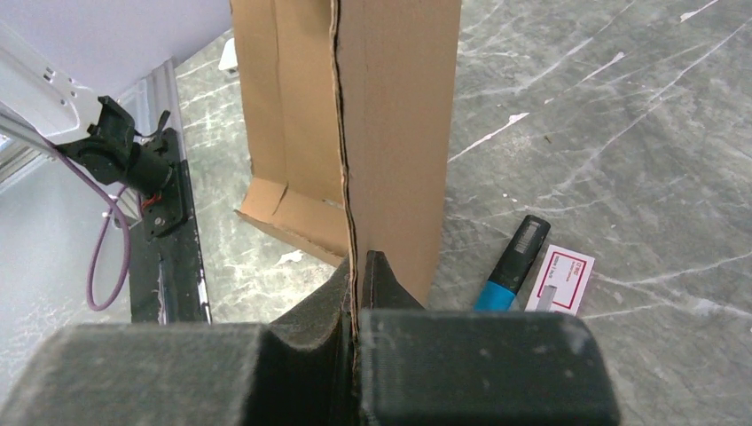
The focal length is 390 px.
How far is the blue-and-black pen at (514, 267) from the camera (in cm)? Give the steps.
Physical size ≈ 2.6 cm
Edge pixels: (499, 260), (527, 273)
Size in the image = sqrt((527 - 499)^2 + (273 - 260)^2) = 31 px
Depth = focal length * physical size / size in the image = 390 * 2.6 / 31 = 32.7 cm
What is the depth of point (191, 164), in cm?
59.1
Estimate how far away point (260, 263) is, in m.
0.46
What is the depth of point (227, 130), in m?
0.59
